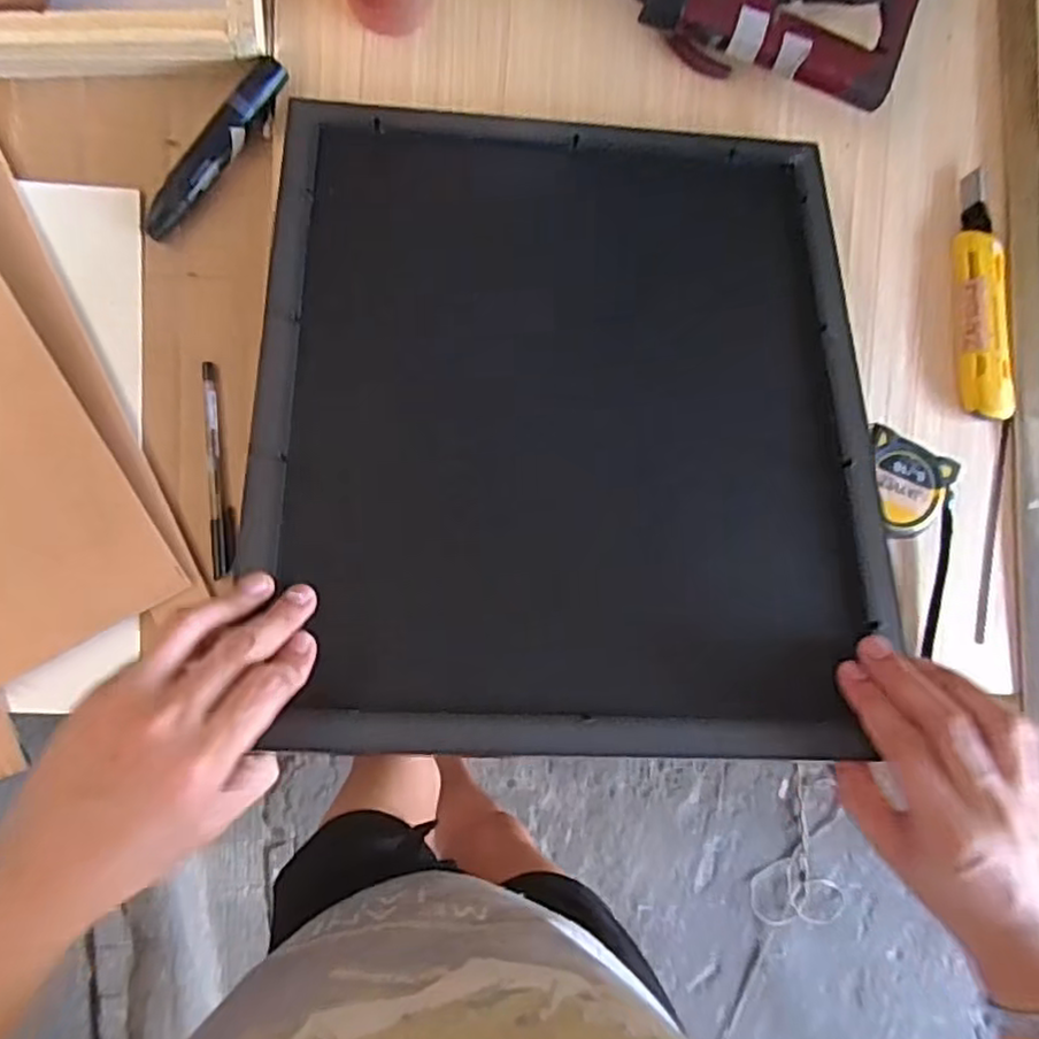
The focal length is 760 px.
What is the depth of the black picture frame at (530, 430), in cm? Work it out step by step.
Opposite edges: (236, 554), (890, 554)
Physical size parallel to the image plane ≈ 37.6 cm
Size in pixels = 890 - 236 = 654 px
Distance = focal length × physical size / size in pixels = 760 × 37.6 / 654 = 43.7 cm
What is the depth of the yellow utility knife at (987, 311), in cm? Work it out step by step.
Opposite edges: (972, 171), (987, 420)
Physical size parallel to the image plane ≈ 17.3 cm
Size in pixels = √((987 - 972)² + (420 - 171)²) = 249 px
Distance = focal length × physical size / size in pixels = 760 × 17.3 / 249 = 52.8 cm
